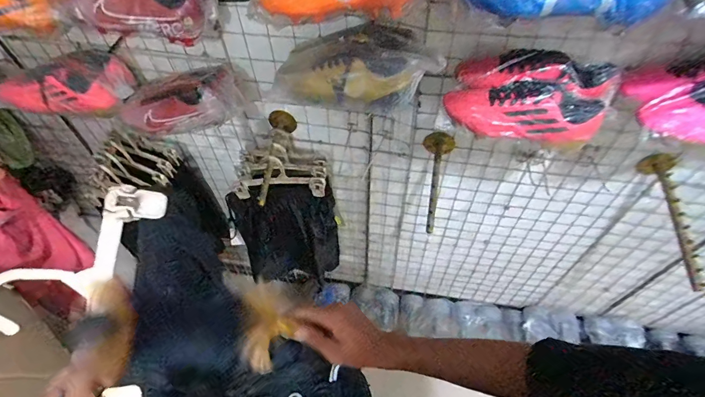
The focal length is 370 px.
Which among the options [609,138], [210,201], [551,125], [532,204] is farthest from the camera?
[210,201]

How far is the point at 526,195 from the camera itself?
1.008 metres

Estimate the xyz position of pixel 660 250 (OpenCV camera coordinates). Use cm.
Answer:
(89.4, 15.1, 106.8)

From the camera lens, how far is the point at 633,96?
620mm

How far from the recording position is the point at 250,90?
2.936 feet

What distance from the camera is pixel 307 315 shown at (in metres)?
0.482

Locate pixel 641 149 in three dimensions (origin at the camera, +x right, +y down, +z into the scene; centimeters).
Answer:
(62.9, -10.6, 79.8)

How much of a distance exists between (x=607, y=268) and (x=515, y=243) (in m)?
0.306

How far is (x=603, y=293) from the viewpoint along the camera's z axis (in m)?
1.320

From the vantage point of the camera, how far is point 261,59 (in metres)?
0.839

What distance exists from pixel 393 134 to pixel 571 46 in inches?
15.96

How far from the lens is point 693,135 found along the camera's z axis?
0.563 meters

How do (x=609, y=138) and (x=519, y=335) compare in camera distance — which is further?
(x=519, y=335)

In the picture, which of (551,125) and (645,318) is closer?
(551,125)

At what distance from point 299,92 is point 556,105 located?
0.413m

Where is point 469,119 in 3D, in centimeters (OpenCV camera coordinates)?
(20.2, -13.5, 63.4)

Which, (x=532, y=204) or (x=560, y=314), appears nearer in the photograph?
(x=532, y=204)

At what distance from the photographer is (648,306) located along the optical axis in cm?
130.7

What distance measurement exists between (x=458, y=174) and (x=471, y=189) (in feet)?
0.220

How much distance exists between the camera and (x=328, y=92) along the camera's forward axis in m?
0.628

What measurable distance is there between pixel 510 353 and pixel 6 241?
1348 mm

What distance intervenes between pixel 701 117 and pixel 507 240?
69.8 centimetres

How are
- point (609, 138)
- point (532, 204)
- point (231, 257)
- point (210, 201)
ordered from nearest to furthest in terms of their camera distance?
point (609, 138)
point (532, 204)
point (210, 201)
point (231, 257)
